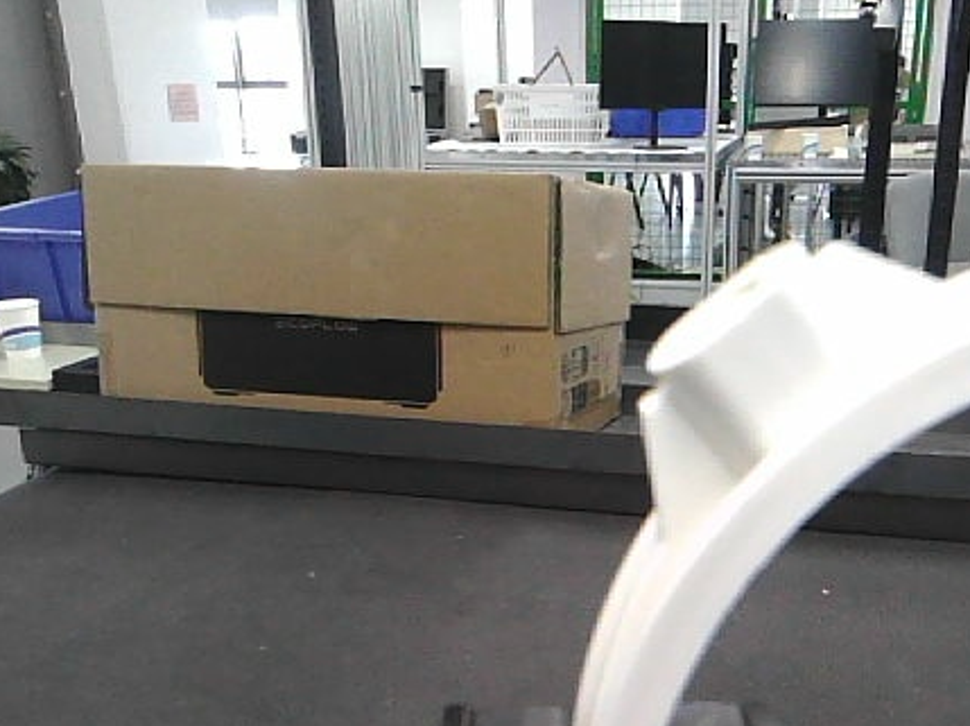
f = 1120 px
the depth move for the blue bin @ (23,249) to reach the cardboard box @ (365,292), relative to the camera, is closer
Looking at the image, the white curved strip is positioned relative to the cardboard box @ (365,292) in this vertical direction: down.
To be in the horizontal centre of the wrist-camera image, the white curved strip would need to be nudged to the left.
The side of the image the white curved strip must move toward to reach the blue bin @ (23,249) is the left.
Sliding the white curved strip over to the blue bin @ (23,249) would move it in the image in this vertical direction: up.
the white curved strip is the destination; in depth from the camera, the blue bin @ (23,249) goes closer
